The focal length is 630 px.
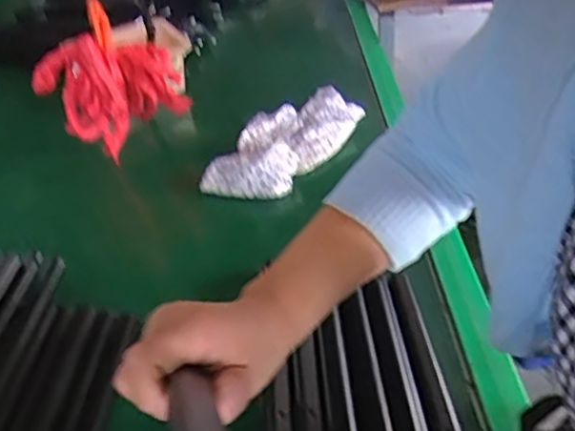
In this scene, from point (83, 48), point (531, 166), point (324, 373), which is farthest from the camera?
point (83, 48)

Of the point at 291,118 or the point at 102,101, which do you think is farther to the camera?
the point at 291,118

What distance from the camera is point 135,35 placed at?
107.2 cm

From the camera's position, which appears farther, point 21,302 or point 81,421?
point 21,302

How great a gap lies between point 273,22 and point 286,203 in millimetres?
779

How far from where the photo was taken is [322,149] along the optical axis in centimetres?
92.7

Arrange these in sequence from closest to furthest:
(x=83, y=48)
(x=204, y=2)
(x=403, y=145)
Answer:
1. (x=403, y=145)
2. (x=83, y=48)
3. (x=204, y=2)

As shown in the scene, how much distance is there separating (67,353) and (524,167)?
489mm

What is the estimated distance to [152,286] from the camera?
3.341 feet

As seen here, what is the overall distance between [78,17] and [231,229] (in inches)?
32.80

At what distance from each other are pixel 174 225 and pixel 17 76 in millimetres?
626

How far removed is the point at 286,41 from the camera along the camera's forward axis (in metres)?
1.565

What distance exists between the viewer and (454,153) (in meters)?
0.406

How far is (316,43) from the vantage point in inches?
64.32

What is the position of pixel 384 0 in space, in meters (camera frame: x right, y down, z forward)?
(0.198, -0.438, 1.294)

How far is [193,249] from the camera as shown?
41.00 inches

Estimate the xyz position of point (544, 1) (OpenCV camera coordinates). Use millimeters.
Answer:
(122, -102, 302)

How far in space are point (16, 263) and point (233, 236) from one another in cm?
41.6

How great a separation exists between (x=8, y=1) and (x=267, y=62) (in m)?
0.755

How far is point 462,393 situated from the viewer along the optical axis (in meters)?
0.587

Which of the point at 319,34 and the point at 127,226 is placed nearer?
the point at 127,226

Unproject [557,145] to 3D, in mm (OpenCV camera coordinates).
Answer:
(134, -35, 315)

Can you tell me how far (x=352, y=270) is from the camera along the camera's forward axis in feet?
1.451
